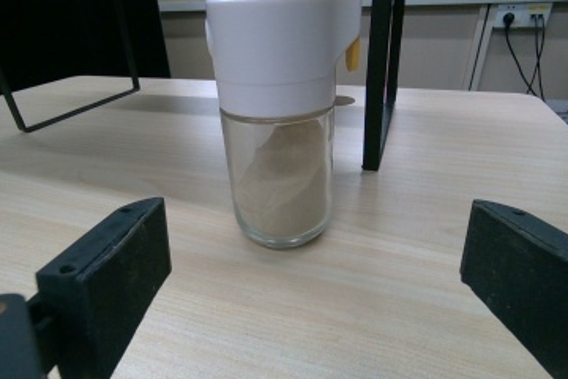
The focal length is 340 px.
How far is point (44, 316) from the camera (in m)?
0.061
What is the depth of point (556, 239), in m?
0.073
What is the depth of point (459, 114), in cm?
49.6
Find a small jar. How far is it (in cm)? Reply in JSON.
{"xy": [278, 147], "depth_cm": 20.6}
